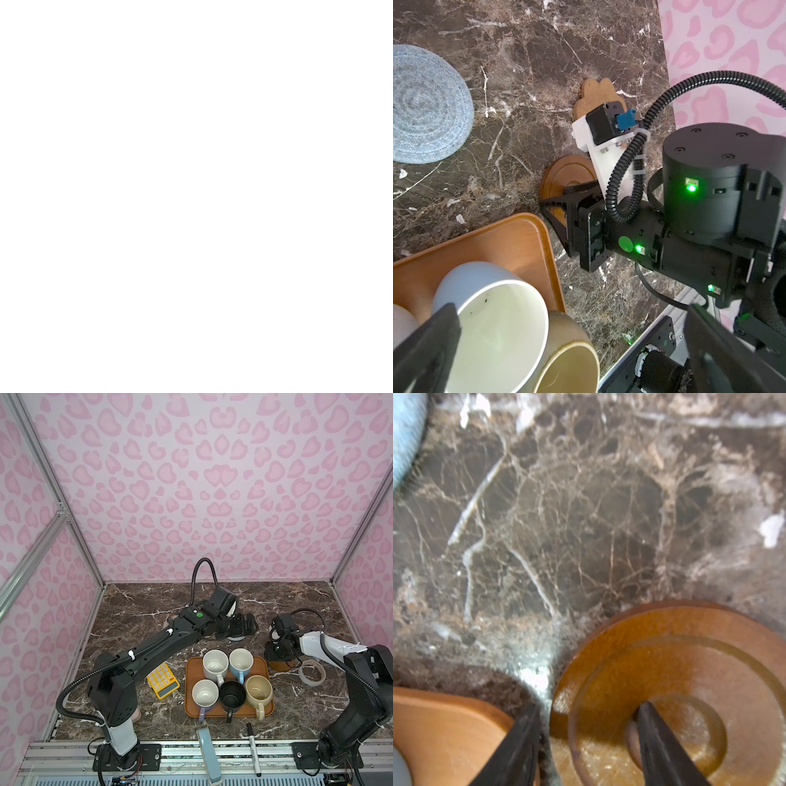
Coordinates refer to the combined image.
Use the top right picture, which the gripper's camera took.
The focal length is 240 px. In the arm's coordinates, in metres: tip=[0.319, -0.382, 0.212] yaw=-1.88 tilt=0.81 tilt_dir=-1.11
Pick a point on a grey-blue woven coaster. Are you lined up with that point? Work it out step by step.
Grey-blue woven coaster: pixel (410, 103)
Where the gripper would land, going straight down: (453, 244)
Error right in the image: about -0.043 m
Error up in the image: about 0.130 m
Image right, in the arm's axes = (cos(yaw), sin(yaw)) = (cos(-1.88), sin(-1.88)) = (-0.304, -0.953)
Image up, in the arm's axes = (-sin(yaw), cos(yaw)) = (0.953, -0.304)
Move = error right * image right + error up * image up = -0.043 * (-0.304, -0.953) + 0.130 * (0.953, -0.304) = (0.137, 0.001) m
Target = tip + move = (0.319, -0.382) + (0.137, 0.001) = (0.456, -0.381) m
Length of the move = sqrt(0.137^2 + 0.001^2) = 0.137 m
Lined up (within 0.02 m)? 0.137 >= 0.02, so no
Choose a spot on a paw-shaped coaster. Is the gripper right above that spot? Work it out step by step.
Paw-shaped coaster: pixel (593, 92)
Where the gripper would land, going straight down: (453, 244)
Error right in the image: about 0.191 m
Error up in the image: about 0.198 m
Image right, in the arm's axes = (cos(yaw), sin(yaw)) = (cos(-1.88), sin(-1.88)) = (-0.304, -0.953)
Image up, in the arm's axes = (-sin(yaw), cos(yaw)) = (0.953, -0.304)
Move = error right * image right + error up * image up = 0.191 * (-0.304, -0.953) + 0.198 * (0.953, -0.304) = (0.131, -0.242) m
Target = tip + move = (0.319, -0.382) + (0.131, -0.242) = (0.450, -0.624) m
Length of the move = sqrt(0.131^2 + (-0.242)^2) = 0.275 m
Lined up (within 0.02 m)? 0.275 >= 0.02, so no
